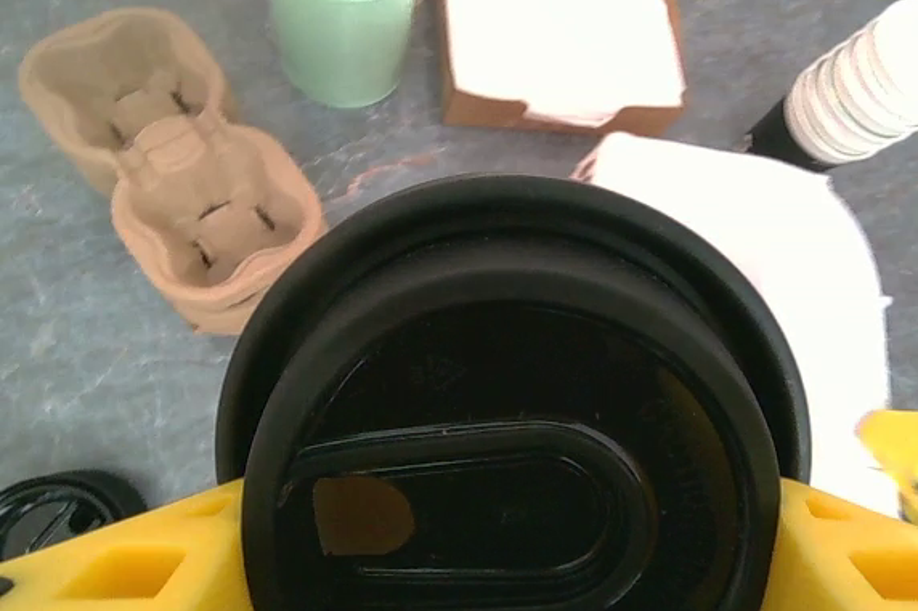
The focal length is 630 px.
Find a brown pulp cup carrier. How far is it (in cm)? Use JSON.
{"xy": [215, 209], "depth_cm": 40.9}
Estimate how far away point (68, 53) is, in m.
0.392
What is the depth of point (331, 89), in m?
0.500
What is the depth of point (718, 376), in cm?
7.6
